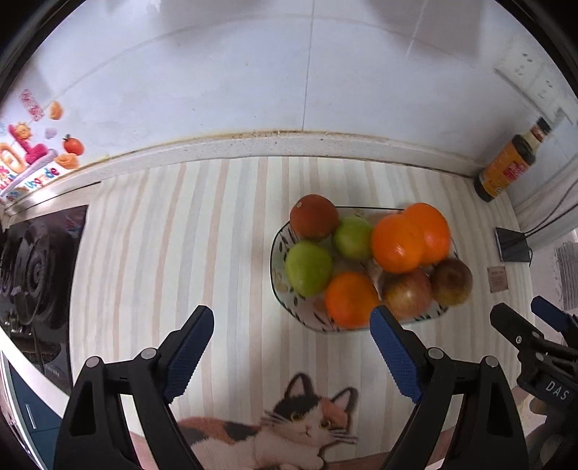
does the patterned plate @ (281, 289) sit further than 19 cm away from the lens yes
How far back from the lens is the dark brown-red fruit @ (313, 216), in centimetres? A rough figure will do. 24 cm
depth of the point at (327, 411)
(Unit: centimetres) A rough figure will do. 22 cm
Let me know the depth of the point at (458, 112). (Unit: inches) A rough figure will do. 9 in
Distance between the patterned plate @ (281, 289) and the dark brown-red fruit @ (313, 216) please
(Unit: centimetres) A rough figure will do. 9 cm
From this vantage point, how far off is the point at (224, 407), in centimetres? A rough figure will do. 22 cm
